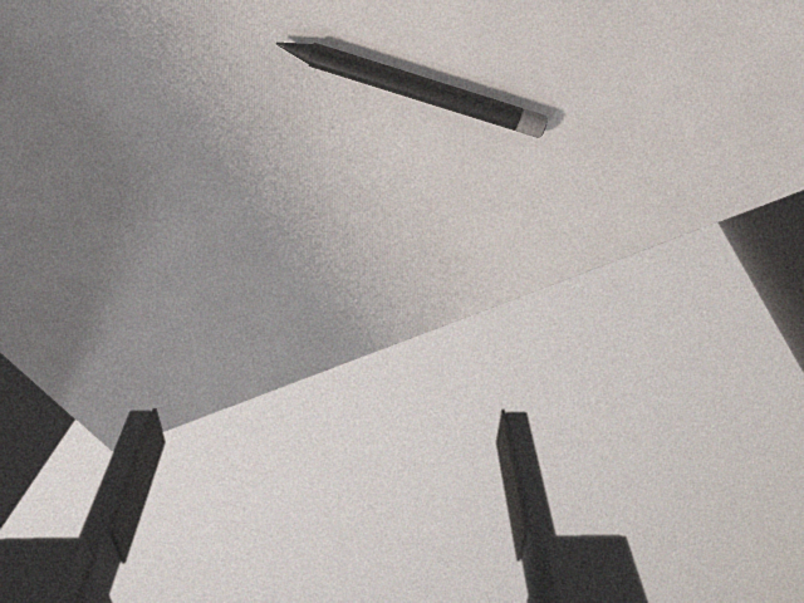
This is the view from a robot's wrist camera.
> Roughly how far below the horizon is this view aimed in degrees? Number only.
53
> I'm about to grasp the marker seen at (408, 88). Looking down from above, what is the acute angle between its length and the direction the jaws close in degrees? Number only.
14
